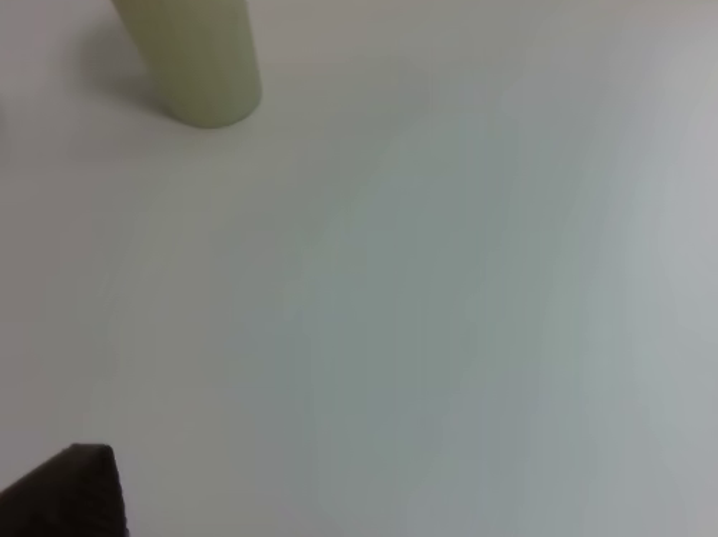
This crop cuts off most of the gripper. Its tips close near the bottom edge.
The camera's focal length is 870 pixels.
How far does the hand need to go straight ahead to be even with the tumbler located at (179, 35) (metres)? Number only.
0.359
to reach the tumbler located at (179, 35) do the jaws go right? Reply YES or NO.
NO
